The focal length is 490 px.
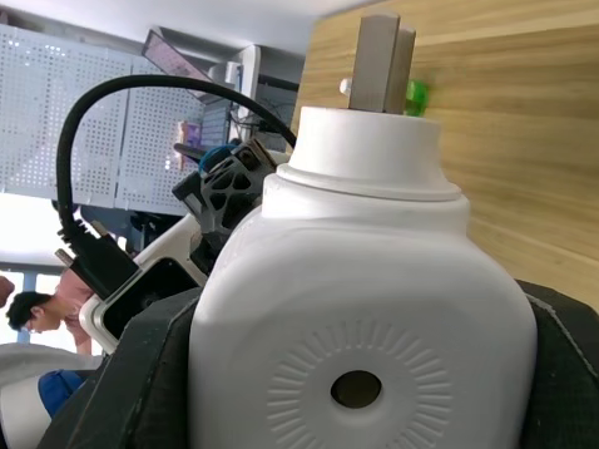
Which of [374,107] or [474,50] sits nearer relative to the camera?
[374,107]

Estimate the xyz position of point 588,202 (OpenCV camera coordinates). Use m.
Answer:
(0.174, -0.013, 0.291)

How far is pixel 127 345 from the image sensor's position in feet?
0.243

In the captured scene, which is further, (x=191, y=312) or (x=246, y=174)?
(x=246, y=174)

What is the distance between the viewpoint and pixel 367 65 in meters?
0.082

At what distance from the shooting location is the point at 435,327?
74 millimetres

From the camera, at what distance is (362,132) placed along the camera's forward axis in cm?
7.7

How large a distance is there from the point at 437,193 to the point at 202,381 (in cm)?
4.8

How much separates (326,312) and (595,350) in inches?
1.53

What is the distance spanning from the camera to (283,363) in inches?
2.97

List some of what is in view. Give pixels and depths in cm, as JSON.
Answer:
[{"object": "heater", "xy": [362, 386], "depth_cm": 8.1}, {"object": "metal plug prongs", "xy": [381, 63], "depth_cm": 8.1}]

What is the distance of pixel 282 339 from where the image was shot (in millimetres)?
74

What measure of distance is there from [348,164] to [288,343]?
3.0cm

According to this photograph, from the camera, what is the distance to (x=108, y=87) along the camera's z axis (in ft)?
0.679

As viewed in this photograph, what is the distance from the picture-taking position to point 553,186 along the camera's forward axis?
1.031ft

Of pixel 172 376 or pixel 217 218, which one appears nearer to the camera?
pixel 172 376

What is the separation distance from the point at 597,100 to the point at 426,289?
0.937ft

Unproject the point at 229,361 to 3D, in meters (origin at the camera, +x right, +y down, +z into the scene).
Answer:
(-0.011, 0.021, 0.075)
